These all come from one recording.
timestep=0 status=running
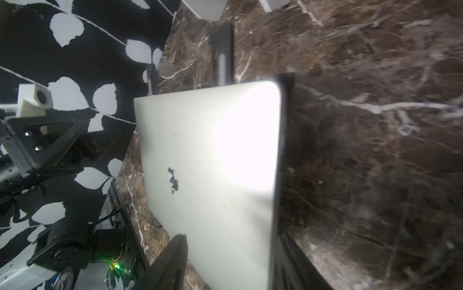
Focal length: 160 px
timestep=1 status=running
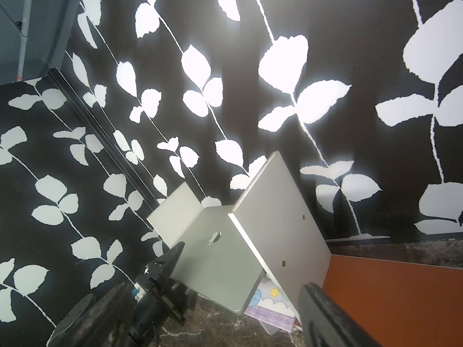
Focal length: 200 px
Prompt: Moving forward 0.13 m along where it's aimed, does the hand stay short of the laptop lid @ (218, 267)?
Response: yes

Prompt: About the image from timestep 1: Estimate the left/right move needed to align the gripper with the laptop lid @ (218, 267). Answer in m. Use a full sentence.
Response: To line the gripper up with the laptop lid @ (218, 267), it needs to move 0.007 m right.

